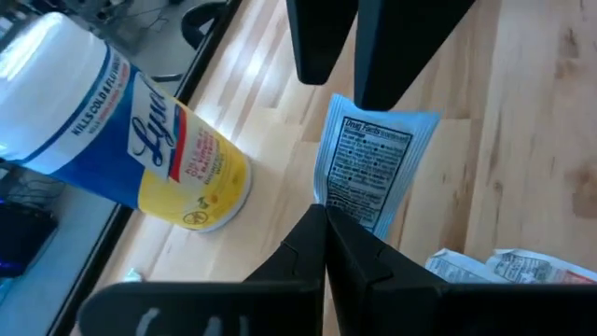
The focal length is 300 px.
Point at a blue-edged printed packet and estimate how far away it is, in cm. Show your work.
Location: (371, 168)
Edge pixels: (321, 136), (412, 178)
Span in pixels = √((412 − 321)² + (178 − 136)²) = 100 px
Real span ≈ 3.4 cm
Depth = focal length × real span ÷ span in pixels = 300 × 3.4 ÷ 100 = 10.2 cm
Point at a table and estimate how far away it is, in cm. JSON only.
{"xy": [522, 140], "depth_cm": 22.6}
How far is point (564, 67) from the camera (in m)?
0.235
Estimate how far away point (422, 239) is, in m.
0.230
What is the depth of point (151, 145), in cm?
23.3
